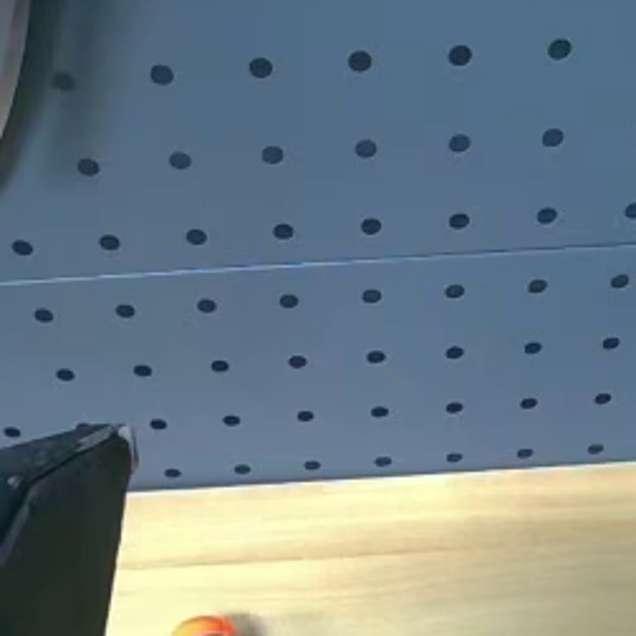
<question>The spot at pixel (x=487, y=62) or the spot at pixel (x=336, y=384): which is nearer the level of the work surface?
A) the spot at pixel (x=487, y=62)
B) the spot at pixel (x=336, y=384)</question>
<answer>B) the spot at pixel (x=336, y=384)</answer>
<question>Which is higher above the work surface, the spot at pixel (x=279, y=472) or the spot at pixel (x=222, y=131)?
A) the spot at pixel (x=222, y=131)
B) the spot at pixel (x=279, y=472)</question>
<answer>A) the spot at pixel (x=222, y=131)</answer>
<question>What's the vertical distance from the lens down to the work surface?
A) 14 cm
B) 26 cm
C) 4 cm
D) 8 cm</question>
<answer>B) 26 cm</answer>
